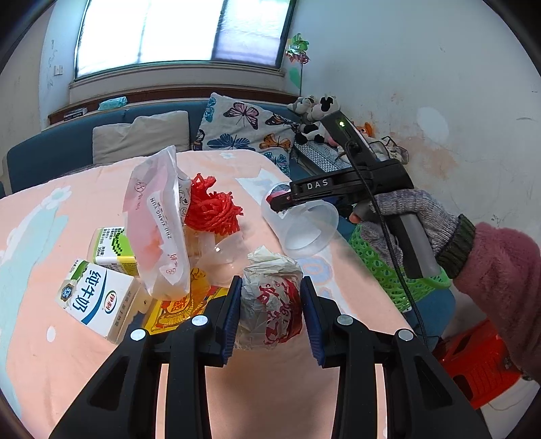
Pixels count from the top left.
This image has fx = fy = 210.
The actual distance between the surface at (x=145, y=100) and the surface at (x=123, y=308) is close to 1.457m.
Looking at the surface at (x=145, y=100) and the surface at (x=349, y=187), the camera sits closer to the surface at (x=349, y=187).
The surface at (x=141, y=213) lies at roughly 0.149m from the camera.
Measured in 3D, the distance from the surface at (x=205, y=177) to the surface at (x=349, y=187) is 0.317m.
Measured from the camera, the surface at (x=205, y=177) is 0.415m away.
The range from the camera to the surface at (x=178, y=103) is 0.957m.
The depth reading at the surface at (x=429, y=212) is 0.168m.
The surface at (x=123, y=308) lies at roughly 0.132m from the camera.
